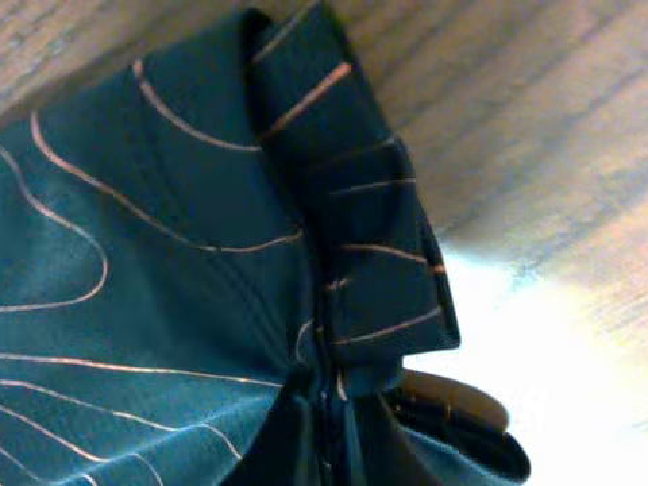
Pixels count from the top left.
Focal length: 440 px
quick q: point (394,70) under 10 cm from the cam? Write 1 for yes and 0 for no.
1

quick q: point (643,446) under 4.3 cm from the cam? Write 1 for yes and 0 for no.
0

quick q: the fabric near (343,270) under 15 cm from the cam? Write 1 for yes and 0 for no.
1

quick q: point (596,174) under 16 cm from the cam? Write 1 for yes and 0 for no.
1

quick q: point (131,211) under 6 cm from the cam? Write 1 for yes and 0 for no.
0

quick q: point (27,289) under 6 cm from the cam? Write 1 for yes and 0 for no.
0

